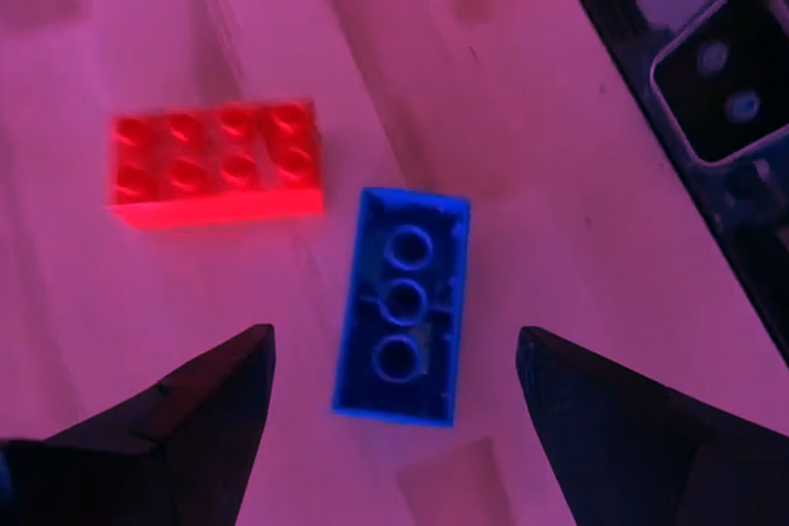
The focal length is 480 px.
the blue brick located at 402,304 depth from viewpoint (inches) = 5
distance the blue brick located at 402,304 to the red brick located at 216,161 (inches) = 3
